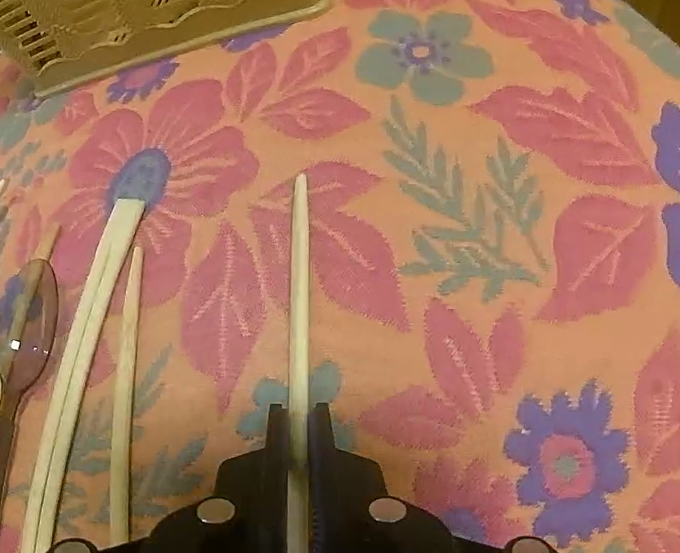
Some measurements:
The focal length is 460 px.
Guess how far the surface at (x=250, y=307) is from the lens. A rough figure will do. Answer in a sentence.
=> The surface at (x=250, y=307) appears at a camera distance of 0.15 meters.
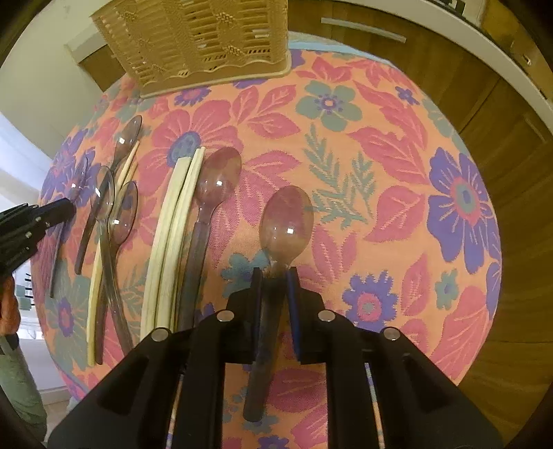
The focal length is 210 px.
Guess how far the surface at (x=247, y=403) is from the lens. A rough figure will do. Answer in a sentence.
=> The surface at (x=247, y=403) appears at a camera distance of 0.10 meters.
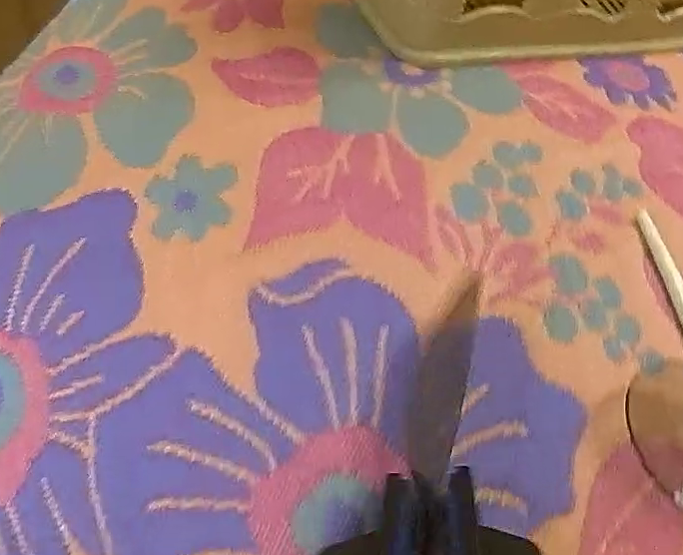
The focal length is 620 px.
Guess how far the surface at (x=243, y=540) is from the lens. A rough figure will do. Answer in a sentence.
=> The surface at (x=243, y=540) appears at a camera distance of 0.12 meters.
